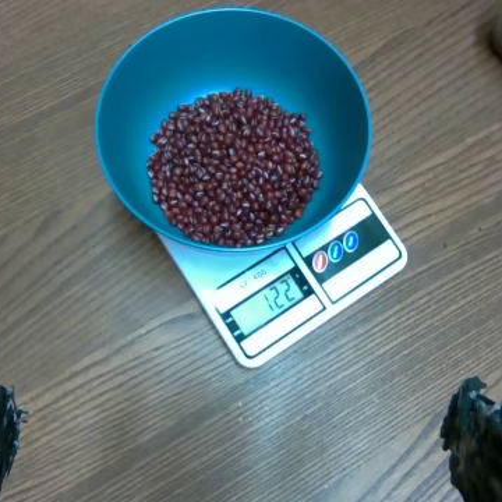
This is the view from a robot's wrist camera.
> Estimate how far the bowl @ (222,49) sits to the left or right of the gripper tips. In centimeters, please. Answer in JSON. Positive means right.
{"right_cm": -1.1}
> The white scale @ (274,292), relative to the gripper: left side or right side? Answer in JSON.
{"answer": "right"}
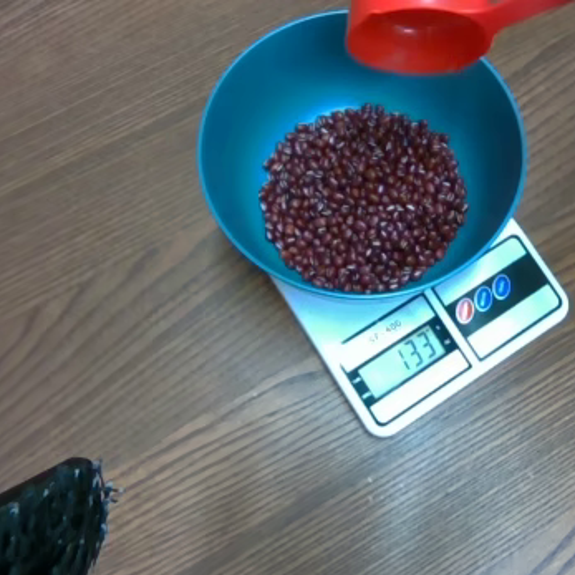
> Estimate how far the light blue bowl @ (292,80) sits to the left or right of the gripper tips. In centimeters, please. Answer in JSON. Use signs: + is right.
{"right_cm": -4.5}
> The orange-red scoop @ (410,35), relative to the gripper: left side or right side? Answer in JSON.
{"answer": "right"}
